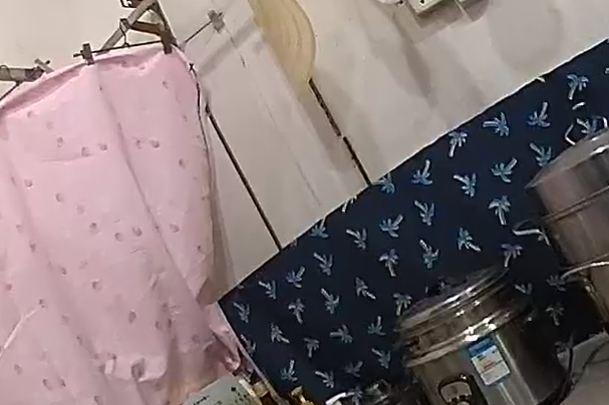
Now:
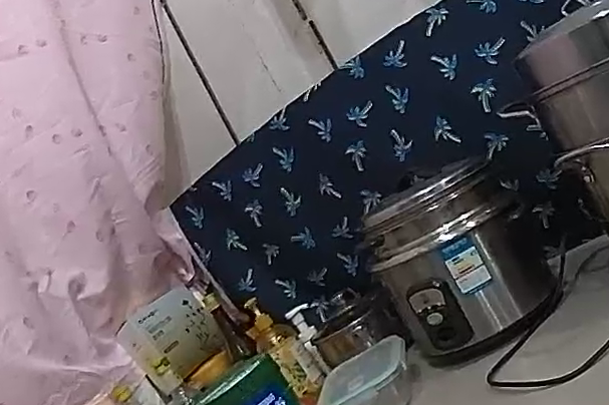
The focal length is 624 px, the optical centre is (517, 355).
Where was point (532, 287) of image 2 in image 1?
[545, 378]
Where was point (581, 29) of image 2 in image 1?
[582, 164]
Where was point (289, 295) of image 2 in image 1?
[328, 384]
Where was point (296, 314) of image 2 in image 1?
[335, 402]
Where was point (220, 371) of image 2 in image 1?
out of view
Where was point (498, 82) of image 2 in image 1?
[512, 199]
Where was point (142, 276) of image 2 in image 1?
[195, 363]
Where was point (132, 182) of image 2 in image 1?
[186, 279]
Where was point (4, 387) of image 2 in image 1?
out of view
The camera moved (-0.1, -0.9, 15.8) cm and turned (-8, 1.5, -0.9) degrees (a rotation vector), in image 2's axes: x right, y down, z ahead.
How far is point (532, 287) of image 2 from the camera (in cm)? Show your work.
Same point in image 1: (545, 378)
Lens distortion: small
With the camera's turn undone = (545, 378) rotated by (8, -1.5, 0.9) degrees = (529, 291)
Shift in y = 291 - 287 = 4 px, too small to triangulate
Depth ≈ 92.3 cm
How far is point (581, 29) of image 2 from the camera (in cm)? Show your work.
Same point in image 1: (582, 164)
Lens distortion: too large to triangulate
Depth ≈ 64.4 cm
